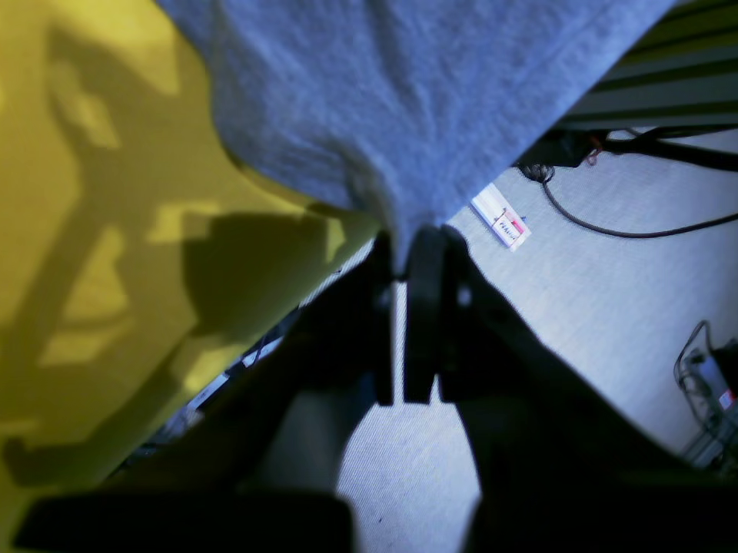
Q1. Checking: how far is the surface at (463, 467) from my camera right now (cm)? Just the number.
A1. 125.8

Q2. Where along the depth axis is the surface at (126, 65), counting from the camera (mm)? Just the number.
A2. 116

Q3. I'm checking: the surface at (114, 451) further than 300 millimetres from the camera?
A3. No

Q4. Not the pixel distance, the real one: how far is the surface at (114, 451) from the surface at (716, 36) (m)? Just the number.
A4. 0.397

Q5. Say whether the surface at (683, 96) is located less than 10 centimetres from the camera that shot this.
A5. No

